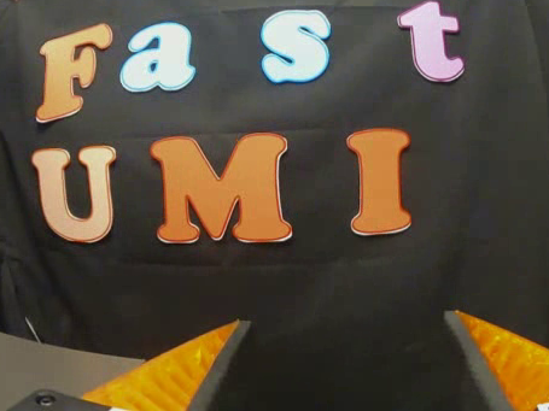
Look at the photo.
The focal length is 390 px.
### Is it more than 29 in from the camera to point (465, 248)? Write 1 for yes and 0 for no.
1

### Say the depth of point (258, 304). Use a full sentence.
The depth at point (258, 304) is 41.4 in.

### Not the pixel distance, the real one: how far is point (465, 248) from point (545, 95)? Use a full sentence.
The 3D distance between point (465, 248) and point (545, 95) comes to 23.5 in.

